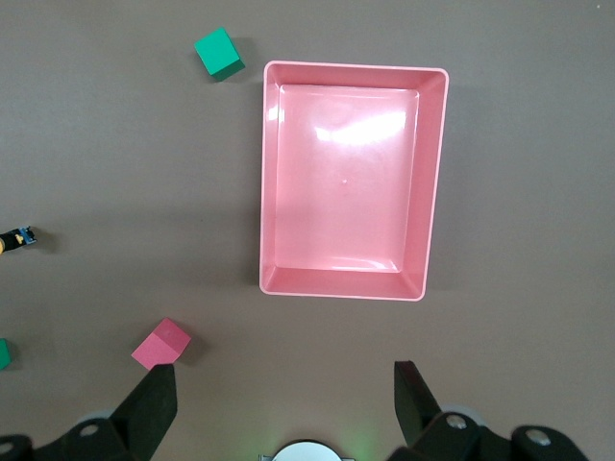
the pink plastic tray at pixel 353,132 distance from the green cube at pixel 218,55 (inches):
9.0
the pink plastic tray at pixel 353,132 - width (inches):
9.6
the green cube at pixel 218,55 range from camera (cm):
52.3
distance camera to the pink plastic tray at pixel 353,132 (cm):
58.9
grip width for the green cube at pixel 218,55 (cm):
4.9
